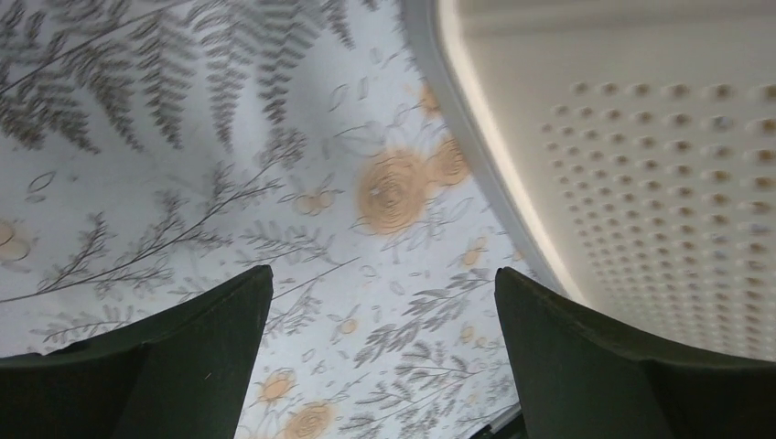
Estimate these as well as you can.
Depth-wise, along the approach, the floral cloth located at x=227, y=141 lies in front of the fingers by 4.2 cm.
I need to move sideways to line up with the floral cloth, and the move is 6.2 cm left.
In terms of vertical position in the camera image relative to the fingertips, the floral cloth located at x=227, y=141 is further up.
